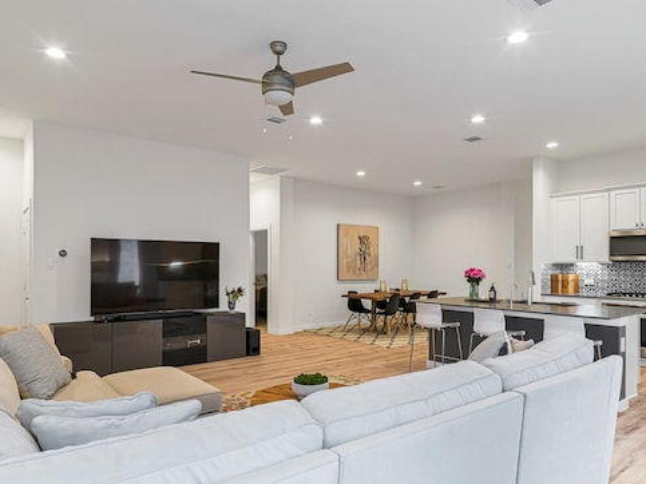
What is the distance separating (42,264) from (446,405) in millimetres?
5162

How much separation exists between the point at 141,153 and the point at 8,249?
2.11 meters

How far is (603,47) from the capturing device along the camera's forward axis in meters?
3.54

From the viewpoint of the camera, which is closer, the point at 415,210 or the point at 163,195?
the point at 163,195

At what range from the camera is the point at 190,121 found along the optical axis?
17.5 feet

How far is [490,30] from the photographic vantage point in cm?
329

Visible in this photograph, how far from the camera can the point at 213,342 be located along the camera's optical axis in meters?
6.16

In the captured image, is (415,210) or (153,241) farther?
(415,210)

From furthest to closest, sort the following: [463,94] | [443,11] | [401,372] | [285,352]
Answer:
[285,352], [401,372], [463,94], [443,11]

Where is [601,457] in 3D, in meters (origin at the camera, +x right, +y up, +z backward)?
(1.52, -1.18, -2.48)

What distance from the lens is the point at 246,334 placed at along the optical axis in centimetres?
654

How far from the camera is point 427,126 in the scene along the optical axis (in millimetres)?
5502

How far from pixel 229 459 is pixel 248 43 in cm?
312

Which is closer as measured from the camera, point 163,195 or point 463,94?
point 463,94

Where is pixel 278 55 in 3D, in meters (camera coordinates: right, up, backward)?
(-0.34, 1.41, -3.62)

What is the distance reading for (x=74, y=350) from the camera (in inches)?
202

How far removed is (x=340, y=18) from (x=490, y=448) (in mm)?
2725

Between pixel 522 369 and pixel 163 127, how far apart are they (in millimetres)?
4873

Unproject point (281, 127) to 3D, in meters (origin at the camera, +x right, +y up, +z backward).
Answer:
(-0.49, 1.33, -5.54)

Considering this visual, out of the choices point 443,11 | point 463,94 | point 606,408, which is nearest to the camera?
point 606,408

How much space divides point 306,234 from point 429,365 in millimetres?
4153

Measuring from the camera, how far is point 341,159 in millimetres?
7216

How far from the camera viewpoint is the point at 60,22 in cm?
321
